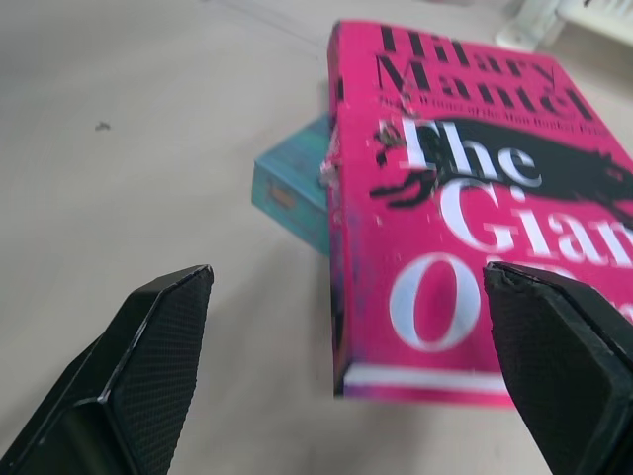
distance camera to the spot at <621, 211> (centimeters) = 16.5
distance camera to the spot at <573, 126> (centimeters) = 20.8
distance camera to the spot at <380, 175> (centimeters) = 15.6
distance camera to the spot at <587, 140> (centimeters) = 20.1
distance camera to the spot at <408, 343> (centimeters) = 11.0
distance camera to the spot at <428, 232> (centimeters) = 13.9
